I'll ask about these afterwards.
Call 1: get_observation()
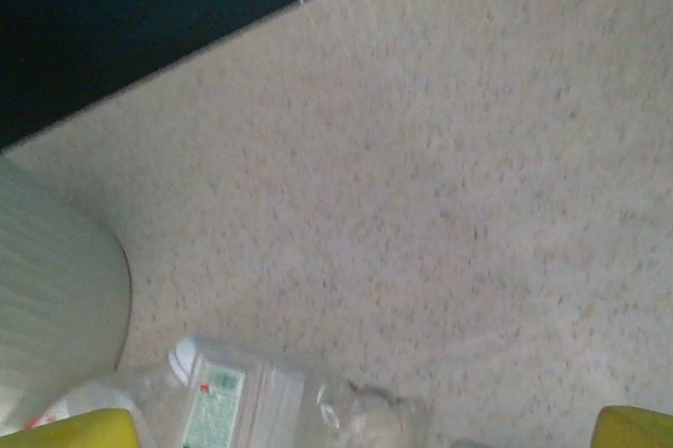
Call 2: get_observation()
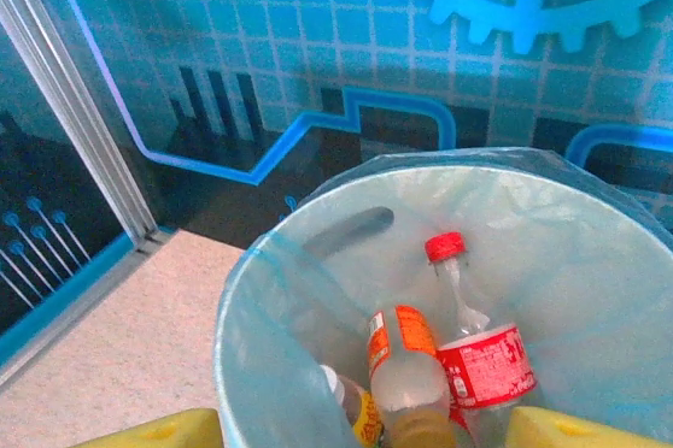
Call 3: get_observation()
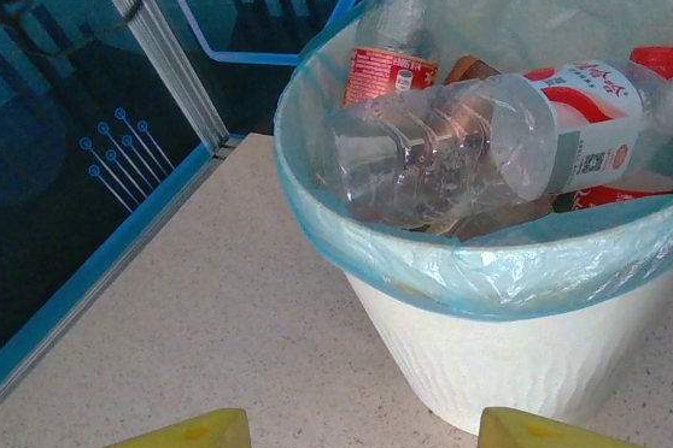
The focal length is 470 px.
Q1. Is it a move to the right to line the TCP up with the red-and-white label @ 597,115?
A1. yes

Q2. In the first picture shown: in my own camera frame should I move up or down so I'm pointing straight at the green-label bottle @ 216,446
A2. down

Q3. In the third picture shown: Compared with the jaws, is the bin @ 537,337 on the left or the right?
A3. right

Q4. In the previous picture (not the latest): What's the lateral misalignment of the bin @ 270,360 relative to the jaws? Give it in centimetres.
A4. left by 5.3 cm

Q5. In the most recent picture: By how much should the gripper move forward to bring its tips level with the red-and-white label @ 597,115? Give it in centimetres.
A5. 17.1 cm

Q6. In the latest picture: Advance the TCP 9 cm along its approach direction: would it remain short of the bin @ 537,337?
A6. yes

